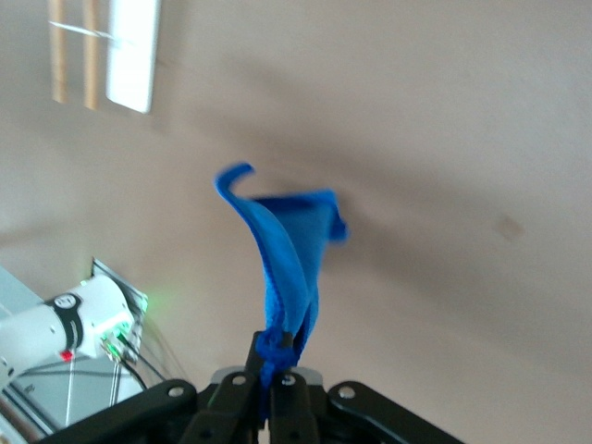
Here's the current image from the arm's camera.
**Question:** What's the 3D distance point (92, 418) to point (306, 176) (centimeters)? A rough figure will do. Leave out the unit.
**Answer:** 50

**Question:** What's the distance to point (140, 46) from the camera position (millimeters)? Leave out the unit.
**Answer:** 671

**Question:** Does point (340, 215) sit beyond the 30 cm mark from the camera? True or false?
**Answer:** True.

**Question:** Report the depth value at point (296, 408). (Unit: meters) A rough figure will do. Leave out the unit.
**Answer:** 0.10

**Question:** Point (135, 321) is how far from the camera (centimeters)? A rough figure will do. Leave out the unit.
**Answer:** 88

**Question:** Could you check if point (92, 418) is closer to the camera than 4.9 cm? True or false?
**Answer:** False.

